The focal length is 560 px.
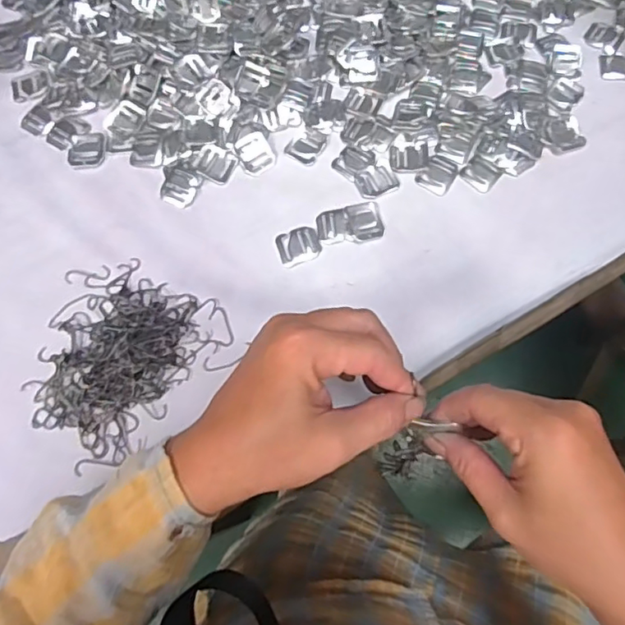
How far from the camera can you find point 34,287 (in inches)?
18.89

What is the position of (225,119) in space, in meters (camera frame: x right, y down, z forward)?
(-0.080, -0.179, 0.503)

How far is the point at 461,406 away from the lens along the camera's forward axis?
0.924ft

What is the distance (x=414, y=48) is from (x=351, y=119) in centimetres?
9.7

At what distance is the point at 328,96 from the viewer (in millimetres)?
505

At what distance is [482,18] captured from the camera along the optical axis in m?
0.515

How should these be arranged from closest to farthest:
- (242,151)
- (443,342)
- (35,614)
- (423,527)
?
(35,614), (443,342), (242,151), (423,527)

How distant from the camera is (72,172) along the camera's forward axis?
506 millimetres

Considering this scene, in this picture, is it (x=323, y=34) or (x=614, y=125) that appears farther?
(x=323, y=34)

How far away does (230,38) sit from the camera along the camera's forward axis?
1.671ft

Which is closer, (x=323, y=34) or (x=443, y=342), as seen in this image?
(x=443, y=342)

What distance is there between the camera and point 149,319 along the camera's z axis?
45.6cm

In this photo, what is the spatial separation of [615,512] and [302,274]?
0.951 feet

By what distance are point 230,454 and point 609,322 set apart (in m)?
1.047

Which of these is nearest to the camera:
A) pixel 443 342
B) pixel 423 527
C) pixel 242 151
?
pixel 443 342

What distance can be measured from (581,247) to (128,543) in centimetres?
38.5

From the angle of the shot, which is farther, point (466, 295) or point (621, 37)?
point (621, 37)

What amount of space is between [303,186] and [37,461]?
11.56 inches

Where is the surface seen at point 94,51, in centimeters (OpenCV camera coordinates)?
(-20.7, -25.0, 52.2)

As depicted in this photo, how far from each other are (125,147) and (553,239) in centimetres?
38.9

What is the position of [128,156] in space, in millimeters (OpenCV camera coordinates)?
(-166, -143, 507)

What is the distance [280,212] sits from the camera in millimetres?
484

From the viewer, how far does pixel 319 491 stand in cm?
61.7
